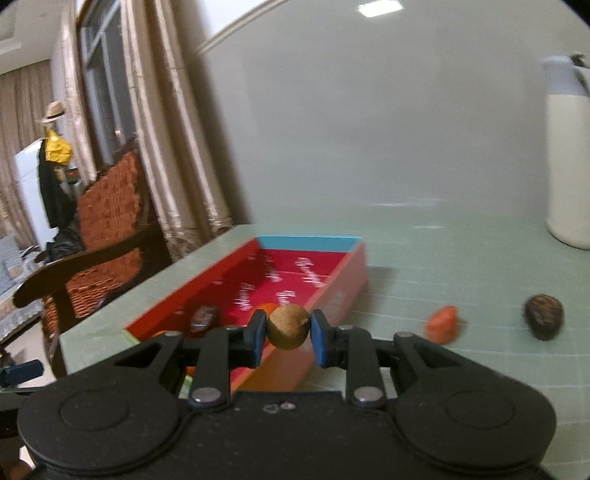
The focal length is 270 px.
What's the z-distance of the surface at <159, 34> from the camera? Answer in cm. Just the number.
57

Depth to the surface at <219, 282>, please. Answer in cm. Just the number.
36

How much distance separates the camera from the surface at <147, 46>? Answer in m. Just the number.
0.57

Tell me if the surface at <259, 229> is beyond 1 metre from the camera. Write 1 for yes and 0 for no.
0

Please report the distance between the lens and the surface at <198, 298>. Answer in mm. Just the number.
328

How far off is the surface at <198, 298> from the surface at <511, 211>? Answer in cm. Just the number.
53

